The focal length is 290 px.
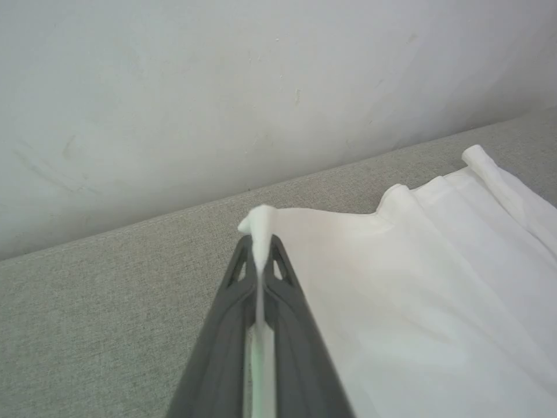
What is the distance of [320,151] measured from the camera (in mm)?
377

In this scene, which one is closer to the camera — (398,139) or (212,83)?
(212,83)

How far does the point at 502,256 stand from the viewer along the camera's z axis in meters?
0.23

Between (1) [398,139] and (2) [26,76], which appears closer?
(2) [26,76]

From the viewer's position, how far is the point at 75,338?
0.592 feet

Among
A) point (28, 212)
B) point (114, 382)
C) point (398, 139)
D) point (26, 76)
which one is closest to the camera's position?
point (114, 382)

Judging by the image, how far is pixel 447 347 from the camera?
0.595 ft

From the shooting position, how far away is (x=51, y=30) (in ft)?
0.57

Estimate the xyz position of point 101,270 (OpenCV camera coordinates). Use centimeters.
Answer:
(-13.5, 4.7, 21.2)

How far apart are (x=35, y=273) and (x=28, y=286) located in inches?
0.41

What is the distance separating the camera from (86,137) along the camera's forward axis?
0.25 m

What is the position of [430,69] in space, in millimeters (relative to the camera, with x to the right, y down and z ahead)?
(167, -154, 313)

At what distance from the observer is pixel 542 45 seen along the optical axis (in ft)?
1.10

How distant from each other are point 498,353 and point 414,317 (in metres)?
0.05

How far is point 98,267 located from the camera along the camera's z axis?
0.21m

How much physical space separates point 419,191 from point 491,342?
0.426ft

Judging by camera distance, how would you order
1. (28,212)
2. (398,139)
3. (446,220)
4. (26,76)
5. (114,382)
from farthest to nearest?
1. (398,139)
2. (28,212)
3. (446,220)
4. (26,76)
5. (114,382)

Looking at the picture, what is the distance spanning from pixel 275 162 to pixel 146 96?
17.4 centimetres

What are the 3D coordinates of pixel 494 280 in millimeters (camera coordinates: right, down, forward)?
(158, 53, 212)

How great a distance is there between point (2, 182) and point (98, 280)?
0.17 meters

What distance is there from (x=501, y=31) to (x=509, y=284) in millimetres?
268

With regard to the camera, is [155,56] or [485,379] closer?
[485,379]

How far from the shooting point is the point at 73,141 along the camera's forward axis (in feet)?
0.82
